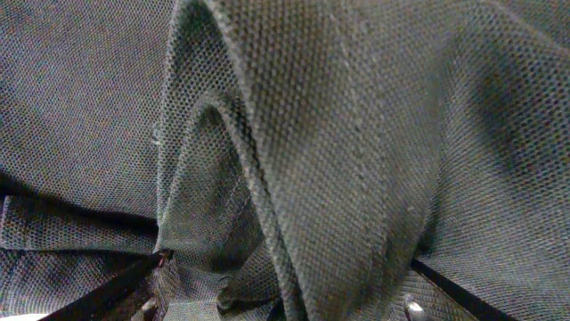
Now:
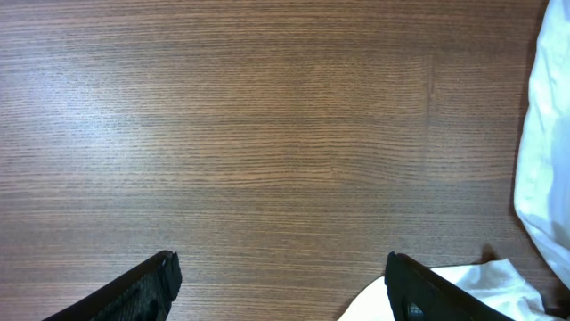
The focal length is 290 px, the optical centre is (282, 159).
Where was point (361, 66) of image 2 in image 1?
out of view
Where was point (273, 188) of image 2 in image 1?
out of view
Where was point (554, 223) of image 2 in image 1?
out of view
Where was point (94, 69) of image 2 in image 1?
out of view
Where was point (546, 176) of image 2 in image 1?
out of view
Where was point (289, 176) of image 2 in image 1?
out of view
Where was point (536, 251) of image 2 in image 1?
out of view
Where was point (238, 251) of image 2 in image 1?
out of view
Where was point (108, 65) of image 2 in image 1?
out of view
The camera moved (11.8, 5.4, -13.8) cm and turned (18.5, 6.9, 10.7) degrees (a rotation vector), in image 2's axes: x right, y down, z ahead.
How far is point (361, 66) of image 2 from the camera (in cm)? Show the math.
Same point in image 1: out of view, so can't triangulate
Depth by eye ≈ 23.0 cm
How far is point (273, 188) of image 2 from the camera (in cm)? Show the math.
Same point in image 1: out of view, so can't triangulate
Depth by eye ≈ 23.8 cm
